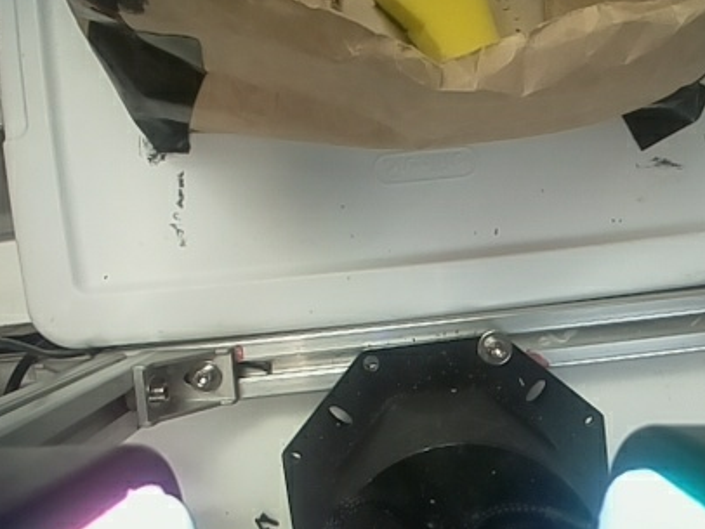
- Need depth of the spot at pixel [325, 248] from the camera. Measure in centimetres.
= 28.0
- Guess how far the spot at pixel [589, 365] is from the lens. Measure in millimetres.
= 268
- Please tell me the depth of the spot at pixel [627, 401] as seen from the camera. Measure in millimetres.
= 265
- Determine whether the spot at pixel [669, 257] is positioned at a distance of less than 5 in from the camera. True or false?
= False
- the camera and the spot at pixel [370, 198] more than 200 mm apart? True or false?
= True
